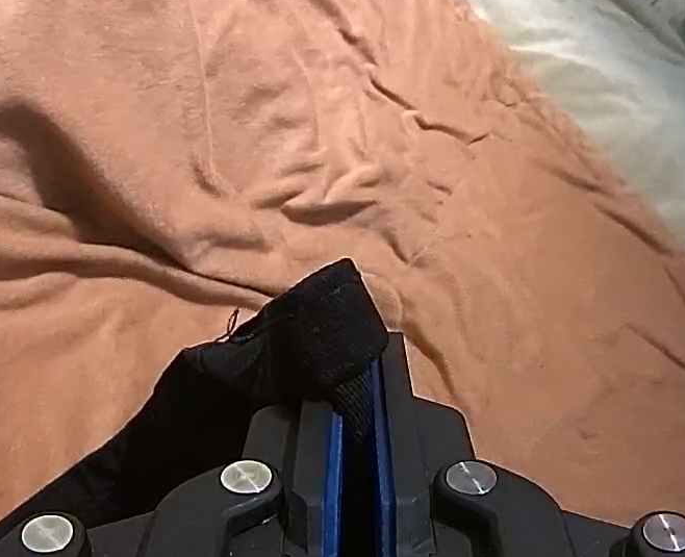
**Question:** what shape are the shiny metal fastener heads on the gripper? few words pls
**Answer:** Round, like flat discs

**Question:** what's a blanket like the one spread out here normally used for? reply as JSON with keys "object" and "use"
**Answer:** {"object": "blanket", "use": "keeping warm or covering a bed"}

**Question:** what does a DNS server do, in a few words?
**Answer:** Translates domain names to IP addresses

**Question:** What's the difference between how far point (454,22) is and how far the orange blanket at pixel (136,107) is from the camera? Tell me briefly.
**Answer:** Roughly 319mm farther from the camera.

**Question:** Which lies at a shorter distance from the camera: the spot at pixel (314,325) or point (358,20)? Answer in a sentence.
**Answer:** That would be the spot at pixel (314,325).

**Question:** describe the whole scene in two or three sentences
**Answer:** A dark gripper with blue-lined jaws is at the bottom of the view, with a piece of black fabric at its jaws. Below it is a wrinkled orange-peach blanket that fills most of the frame. A pale, whitish-green fabric-like surface shows in the top right corner.

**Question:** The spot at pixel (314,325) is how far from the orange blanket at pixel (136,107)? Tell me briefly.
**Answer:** Roughly 265mm in a straight line.

